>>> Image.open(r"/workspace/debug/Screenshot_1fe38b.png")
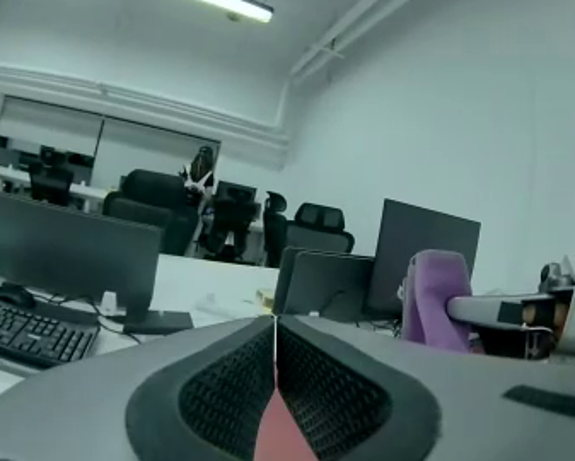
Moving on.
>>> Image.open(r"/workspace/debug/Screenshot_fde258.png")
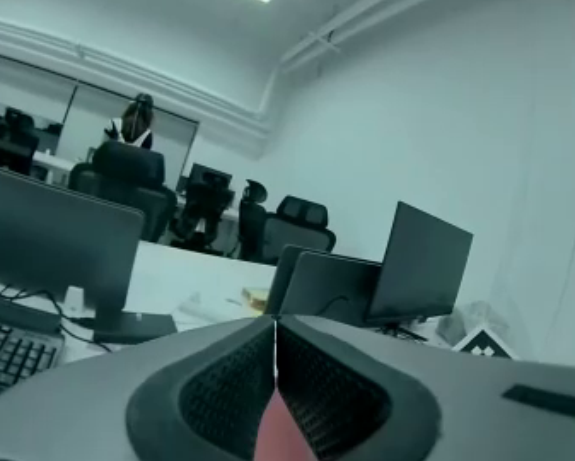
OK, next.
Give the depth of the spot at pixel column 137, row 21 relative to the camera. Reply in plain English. Close to 221 centimeters.
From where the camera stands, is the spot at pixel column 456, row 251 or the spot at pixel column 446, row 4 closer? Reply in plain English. the spot at pixel column 456, row 251
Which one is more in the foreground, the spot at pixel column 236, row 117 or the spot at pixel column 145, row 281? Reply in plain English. the spot at pixel column 145, row 281
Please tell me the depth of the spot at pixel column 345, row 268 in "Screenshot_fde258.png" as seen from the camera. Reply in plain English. Roughly 78 centimeters from the viewpoint.
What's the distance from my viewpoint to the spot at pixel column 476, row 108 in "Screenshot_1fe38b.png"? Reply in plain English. About 122 centimeters.
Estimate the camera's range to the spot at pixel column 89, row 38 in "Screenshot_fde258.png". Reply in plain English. About 203 centimeters.
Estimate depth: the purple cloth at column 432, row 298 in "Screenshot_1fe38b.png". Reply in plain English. Roughly 25 centimeters.
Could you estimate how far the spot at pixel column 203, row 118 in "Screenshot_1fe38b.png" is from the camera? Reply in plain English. Roughly 308 centimeters from the viewpoint.
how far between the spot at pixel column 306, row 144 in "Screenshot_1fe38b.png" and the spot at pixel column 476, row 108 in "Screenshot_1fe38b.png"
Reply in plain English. Best guess: 226 centimeters.
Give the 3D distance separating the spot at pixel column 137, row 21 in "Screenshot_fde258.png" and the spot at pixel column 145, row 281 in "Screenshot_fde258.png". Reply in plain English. It comes to 333 centimeters.
